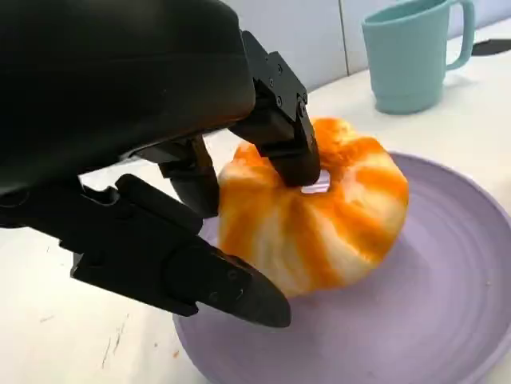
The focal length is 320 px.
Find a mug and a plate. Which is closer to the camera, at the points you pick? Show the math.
Mug: at (405, 35), depth ≈ 29.3 cm
Plate: at (426, 320), depth ≈ 16.3 cm
Depths: 16.3 < 29.3
Answer: plate
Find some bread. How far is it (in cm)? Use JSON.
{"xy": [330, 231], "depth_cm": 15.1}
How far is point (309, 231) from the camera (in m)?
0.153
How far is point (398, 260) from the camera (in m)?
0.197
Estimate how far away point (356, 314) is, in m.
0.178
